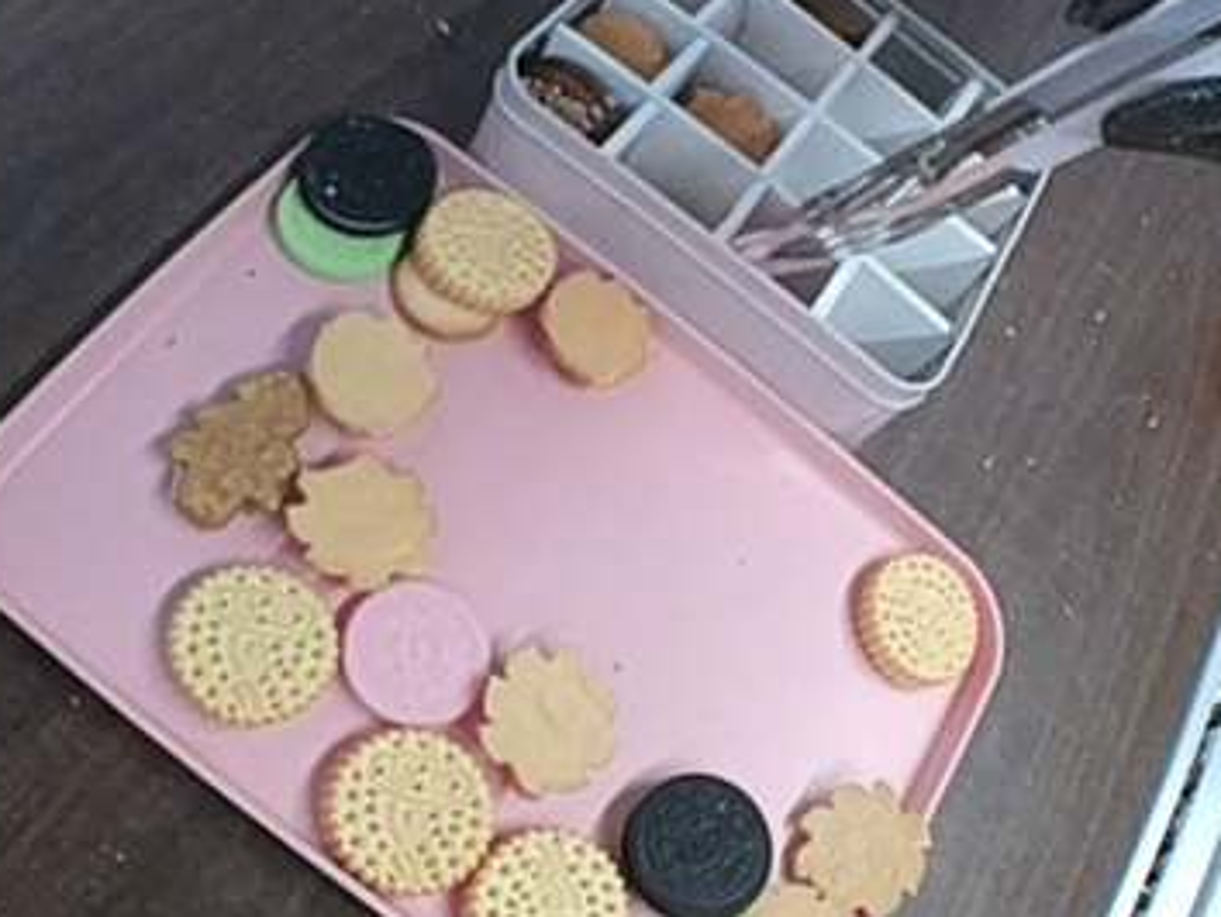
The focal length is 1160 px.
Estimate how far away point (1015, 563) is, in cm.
42.5
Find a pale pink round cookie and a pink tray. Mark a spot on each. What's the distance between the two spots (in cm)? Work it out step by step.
Pale pink round cookie: pixel (415, 642), depth ≈ 33.8 cm
Pink tray: pixel (667, 529), depth ≈ 38.0 cm
Offset in the image plane ≈ 8.6 cm
Depth offset = 38.0 - 33.8 = 4.2 cm
Total distance = √(offset in the image plane² + depth offset²) = √(8.6² + 4.2²) = 9.6 cm
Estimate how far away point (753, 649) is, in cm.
37.6
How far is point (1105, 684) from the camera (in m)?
0.421
